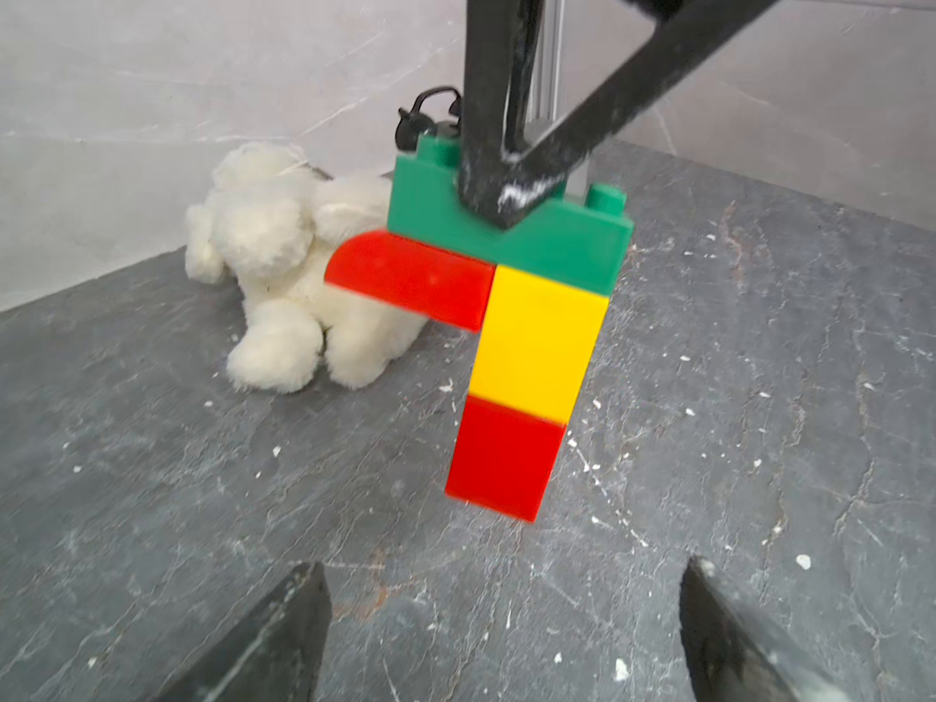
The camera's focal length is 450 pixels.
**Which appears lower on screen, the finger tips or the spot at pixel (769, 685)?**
the spot at pixel (769, 685)

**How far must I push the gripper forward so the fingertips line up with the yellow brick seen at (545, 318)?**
5.2 cm

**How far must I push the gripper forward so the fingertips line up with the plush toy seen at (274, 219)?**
18.5 cm

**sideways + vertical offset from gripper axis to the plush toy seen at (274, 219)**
left: 12.5 cm / up: 3.2 cm

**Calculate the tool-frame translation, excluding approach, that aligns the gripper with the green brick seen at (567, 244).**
right: 1.7 cm / up: 5.6 cm

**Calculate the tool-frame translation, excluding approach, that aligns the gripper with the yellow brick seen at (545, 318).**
right: 1.2 cm / up: 3.6 cm

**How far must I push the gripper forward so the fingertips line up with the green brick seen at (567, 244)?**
5.3 cm

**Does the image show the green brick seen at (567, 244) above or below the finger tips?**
above

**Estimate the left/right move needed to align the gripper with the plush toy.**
left: 12.5 cm

